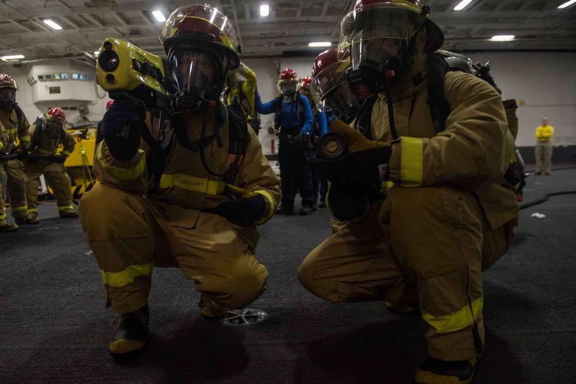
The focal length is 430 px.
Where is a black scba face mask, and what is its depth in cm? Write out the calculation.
Position in the image: (197, 77)
Endpoints: (196, 113), (197, 48)
Span in the image = sqrt((197 - 196)^2 + (113 - 48)^2) = 65 px
Actual span: about 23.3 cm
Depth = focal length * actual span / span in the image = 430 * 23.3 / 65 = 154.1 cm
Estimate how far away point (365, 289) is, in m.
1.51
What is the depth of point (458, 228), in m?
1.24
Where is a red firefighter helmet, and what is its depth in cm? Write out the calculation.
Position in the image: (201, 31)
Endpoints: (167, 20), (239, 45)
Span in the image = sqrt((239 - 167)^2 + (45 - 20)^2) = 76 px
Actual span: about 28.9 cm
Depth = focal length * actual span / span in the image = 430 * 28.9 / 76 = 163.5 cm
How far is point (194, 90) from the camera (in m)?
1.49
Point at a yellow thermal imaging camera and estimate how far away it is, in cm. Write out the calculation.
Position in the image: (134, 74)
Endpoints: (98, 53), (170, 94)
Span in the image = sqrt((170 - 98)^2 + (94 - 53)^2) = 83 px
Actual span: about 25.9 cm
Depth = focal length * actual span / span in the image = 430 * 25.9 / 83 = 134.2 cm
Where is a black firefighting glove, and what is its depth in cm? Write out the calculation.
Position in the image: (354, 158)
Endpoints: (310, 165), (391, 152)
Span in the image = sqrt((391 - 310)^2 + (165 - 152)^2) = 82 px
Actual span: about 23.5 cm
Depth = focal length * actual span / span in the image = 430 * 23.5 / 82 = 123.2 cm
